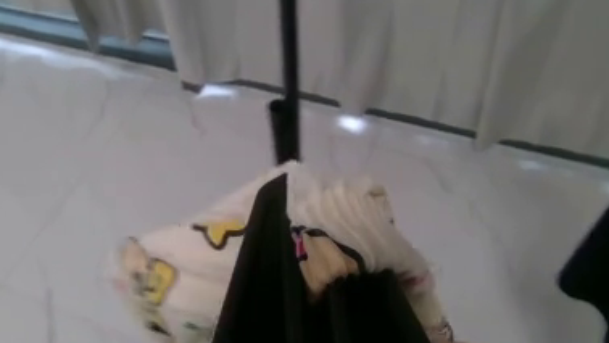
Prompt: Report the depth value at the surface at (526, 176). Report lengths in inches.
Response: Its depth is about 60.5 in.

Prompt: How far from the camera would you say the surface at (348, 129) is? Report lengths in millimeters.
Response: Roughly 1654 mm from the viewpoint.

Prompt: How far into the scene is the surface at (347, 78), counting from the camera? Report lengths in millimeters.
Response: It's roughly 1588 mm from the lens.

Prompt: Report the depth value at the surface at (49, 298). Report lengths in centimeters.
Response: Estimated at 130.1 cm.

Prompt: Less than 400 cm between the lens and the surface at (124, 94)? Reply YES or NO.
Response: YES

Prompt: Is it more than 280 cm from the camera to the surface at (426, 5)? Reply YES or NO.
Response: NO

